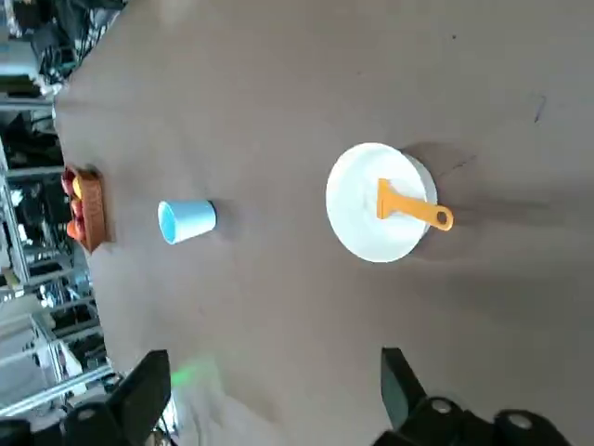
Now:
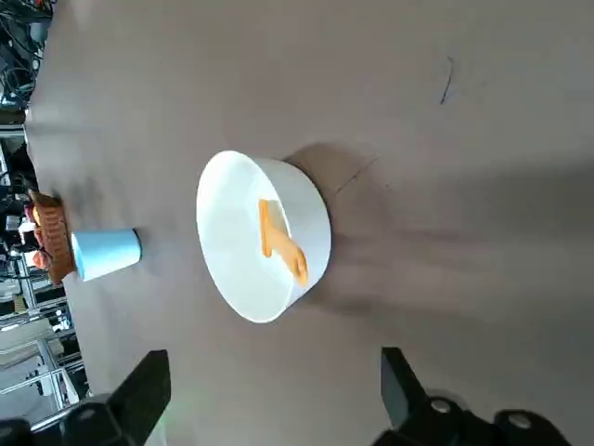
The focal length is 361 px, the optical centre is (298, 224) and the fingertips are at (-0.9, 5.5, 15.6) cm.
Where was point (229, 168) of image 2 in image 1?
[360, 155]
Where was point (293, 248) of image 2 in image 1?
[434, 207]
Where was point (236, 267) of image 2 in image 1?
[352, 226]
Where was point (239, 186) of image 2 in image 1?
[360, 168]
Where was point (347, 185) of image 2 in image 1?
[453, 171]
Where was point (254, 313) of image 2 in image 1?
[374, 256]
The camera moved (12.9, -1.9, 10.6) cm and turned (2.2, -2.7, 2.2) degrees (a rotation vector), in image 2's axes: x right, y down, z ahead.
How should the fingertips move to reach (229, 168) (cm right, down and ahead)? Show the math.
Match in image 1: (360, 155)
Lens distortion: small
Corrected for the turn = (360, 155) rotated by (-2.2, 2.7, -2.2) degrees = (375, 166)
Parallax in x = 375 - 229 = 146 px
Pixels from centre = 375 - 298 = 77 px
Depth = (focal length * move right - pixels from centre * move ahead) / parallax = (361 * 12.9 - 77 * 10.6) / 146 = (4656.9 - 816.2) / 146 = 3840.7 / 146 = 26.3 cm
Right of the camera = (x - centre x) * depth / focal length = (229 - 298) * 26.3 / 361 = -5.0 cm
Down from the camera = (y - centre y) * depth / focal length = (168 - 224) * 26.3 / 361 = -4.1 cm
From the fingertips = (right, down, depth) - fingertips = (-5.0, -4.1, 26.3) - (-0.9, 5.5, 15.6) = (-4.1, -9.6, 10.7) cm
Would closing now pinch that exact spot? no
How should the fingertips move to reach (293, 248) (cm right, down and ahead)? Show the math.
Match in image 1: (434, 207)
Lens distortion: small
Corrected for the turn = (434, 207) rotated by (-2.2, 2.7, -2.2) degrees = (453, 215)
Parallax in x = 453 - 293 = 160 px
Pixels from centre = 453 - 298 = 155 px
Depth = (focal length * move right - pixels from centre * move ahead) / parallax = (361 * 12.9 - 155 * 10.6) / 160 = (4656.9 - 1643) / 160 = 3013.9 / 160 = 18.8 cm
Right of the camera = (x - centre x) * depth / focal length = (293 - 298) * 18.8 / 361 = -0.3 cm
Down from the camera = (y - centre y) * depth / focal length = (248 - 224) * 18.8 / 361 = 1.2 cm
From the fingertips = (right, down, depth) - fingertips = (-0.3, 1.2, 18.8) - (-0.9, 5.5, 15.6) = (0.6, -4.3, 3.2) cm
Would closing now pinch that exact spot? no
